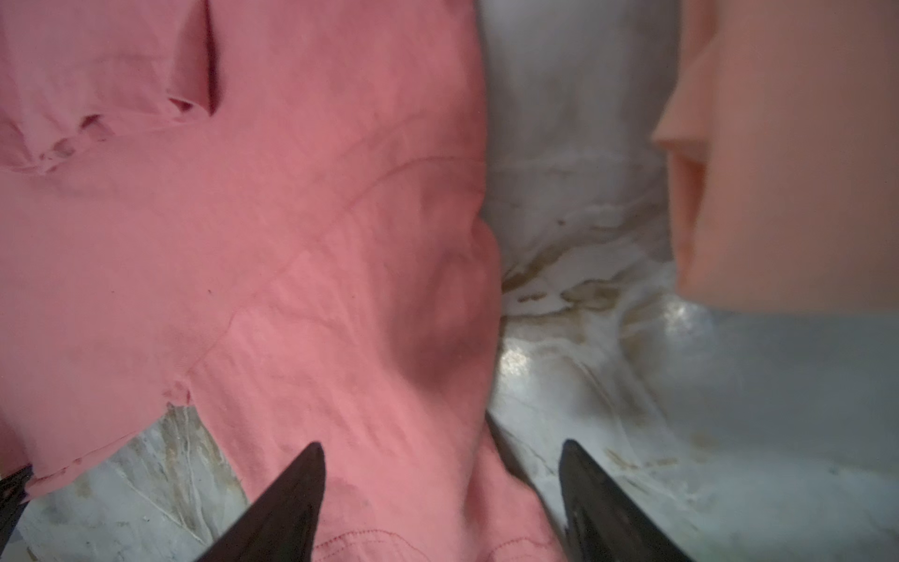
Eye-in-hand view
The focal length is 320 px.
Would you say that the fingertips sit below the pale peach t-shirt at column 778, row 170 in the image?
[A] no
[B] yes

[B] yes

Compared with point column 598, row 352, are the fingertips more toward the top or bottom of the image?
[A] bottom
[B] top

[A] bottom

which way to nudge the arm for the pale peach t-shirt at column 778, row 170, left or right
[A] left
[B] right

[B] right

